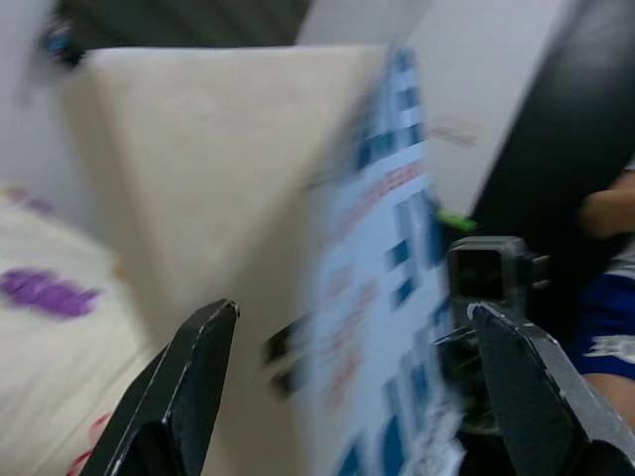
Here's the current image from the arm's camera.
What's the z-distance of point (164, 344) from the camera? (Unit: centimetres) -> 10.7 centimetres.
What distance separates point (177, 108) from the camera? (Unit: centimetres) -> 10.5 centimetres.
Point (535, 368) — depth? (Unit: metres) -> 0.079 metres.
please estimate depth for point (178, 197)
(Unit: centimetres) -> 10.6 centimetres.
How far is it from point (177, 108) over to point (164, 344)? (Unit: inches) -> 2.4 inches.
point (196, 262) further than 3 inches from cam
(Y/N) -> Y.
